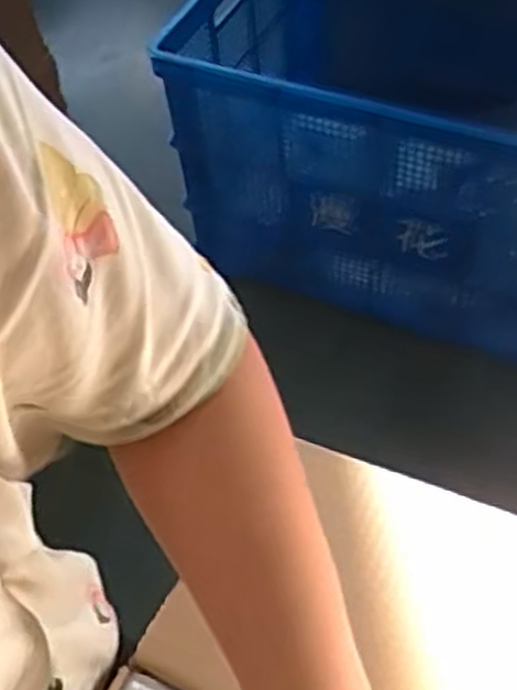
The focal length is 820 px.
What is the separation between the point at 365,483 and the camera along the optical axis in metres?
0.521

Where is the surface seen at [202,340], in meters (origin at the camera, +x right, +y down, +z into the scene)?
(-0.020, -0.002, 0.299)

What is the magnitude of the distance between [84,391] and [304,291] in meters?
1.332

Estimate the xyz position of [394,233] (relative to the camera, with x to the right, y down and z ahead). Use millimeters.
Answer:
(225, -184, 1339)

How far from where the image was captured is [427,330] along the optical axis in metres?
1.517

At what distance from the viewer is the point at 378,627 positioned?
19.12 inches

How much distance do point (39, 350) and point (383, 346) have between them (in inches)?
53.00

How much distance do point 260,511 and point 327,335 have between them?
50.55 inches

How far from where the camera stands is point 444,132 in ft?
3.656

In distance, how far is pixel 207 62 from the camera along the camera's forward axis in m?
1.219

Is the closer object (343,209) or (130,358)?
(130,358)

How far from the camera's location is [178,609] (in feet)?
1.609

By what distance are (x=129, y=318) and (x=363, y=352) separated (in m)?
1.336

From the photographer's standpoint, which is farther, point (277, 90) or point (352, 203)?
point (352, 203)

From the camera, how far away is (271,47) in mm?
1541

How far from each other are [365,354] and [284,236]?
283 mm

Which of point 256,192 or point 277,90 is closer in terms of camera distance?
point 277,90

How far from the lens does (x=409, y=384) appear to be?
154.3 cm

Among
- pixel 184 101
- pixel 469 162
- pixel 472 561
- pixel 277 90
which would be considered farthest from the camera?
pixel 469 162

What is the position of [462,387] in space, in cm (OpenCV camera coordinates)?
(37.4, 7.8, 148.9)

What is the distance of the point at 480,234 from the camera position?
1.272 meters

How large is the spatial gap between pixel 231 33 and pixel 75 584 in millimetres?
1249

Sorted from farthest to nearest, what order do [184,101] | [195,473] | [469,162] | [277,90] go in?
[469,162], [184,101], [277,90], [195,473]
